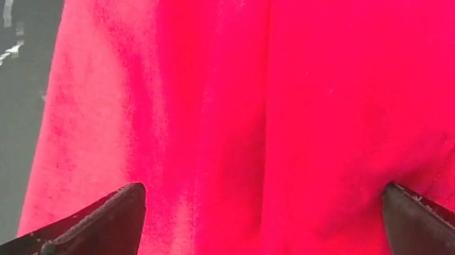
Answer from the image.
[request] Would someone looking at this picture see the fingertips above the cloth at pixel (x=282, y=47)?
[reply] no
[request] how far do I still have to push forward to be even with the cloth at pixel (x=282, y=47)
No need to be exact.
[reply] 32 millimeters
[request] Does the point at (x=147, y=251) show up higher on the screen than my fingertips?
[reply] no
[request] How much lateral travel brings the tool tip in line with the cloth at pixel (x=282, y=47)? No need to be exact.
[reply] right by 7 millimeters
